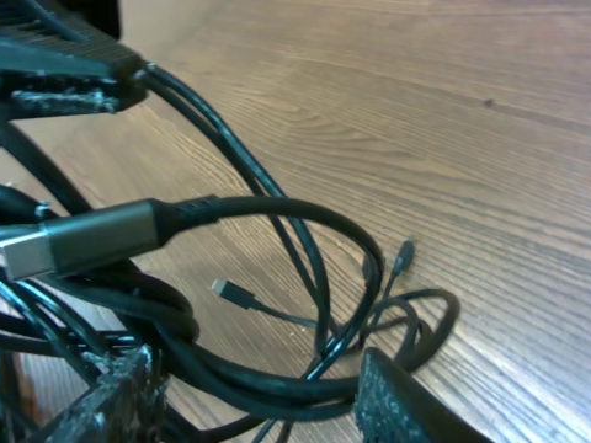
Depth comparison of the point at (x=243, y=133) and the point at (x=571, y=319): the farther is the point at (x=243, y=133).
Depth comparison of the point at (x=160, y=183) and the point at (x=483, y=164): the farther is the point at (x=160, y=183).
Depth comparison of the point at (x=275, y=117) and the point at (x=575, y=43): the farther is the point at (x=275, y=117).
